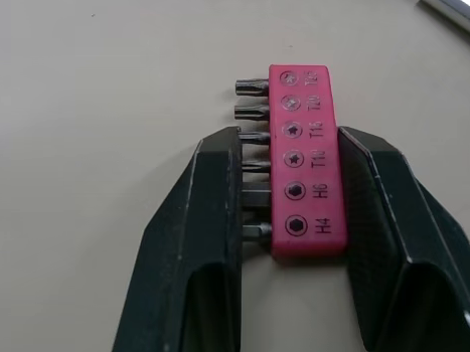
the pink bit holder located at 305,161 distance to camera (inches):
3.5
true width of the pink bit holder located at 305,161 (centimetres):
1.5
